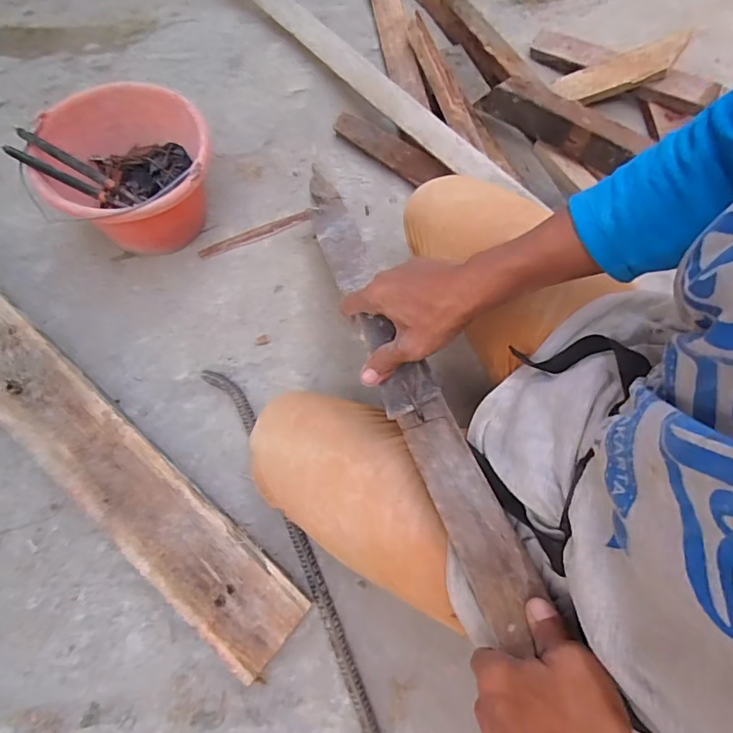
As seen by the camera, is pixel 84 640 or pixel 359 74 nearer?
pixel 84 640

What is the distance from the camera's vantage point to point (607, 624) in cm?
28.1

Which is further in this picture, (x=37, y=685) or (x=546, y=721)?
(x=37, y=685)

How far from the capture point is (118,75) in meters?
0.962

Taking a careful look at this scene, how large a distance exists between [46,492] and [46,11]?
995 millimetres

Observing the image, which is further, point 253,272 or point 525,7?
point 525,7

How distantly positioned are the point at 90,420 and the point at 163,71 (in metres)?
0.688

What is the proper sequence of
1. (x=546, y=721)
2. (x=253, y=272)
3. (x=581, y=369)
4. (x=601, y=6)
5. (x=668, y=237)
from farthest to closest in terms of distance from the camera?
(x=601, y=6)
(x=253, y=272)
(x=581, y=369)
(x=668, y=237)
(x=546, y=721)

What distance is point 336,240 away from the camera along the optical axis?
70.1cm

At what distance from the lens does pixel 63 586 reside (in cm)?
63.8

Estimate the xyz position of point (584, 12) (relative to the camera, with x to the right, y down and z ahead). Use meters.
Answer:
(0.441, -0.714, 1.022)

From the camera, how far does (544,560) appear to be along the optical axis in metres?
0.395

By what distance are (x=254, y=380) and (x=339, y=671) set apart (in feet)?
1.303

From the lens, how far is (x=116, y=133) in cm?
78.9

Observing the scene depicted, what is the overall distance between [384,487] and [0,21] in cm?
123.8

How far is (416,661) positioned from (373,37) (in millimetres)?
1103

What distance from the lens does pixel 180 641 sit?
626mm

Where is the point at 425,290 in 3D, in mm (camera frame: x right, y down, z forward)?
(51, -66, 438)

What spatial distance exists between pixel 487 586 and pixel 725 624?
7.91 inches

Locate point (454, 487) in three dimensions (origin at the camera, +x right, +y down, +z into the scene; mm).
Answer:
(76, 105, 439)

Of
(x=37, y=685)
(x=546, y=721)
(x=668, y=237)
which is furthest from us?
(x=37, y=685)

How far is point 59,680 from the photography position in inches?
23.63

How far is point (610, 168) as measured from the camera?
2.664 ft
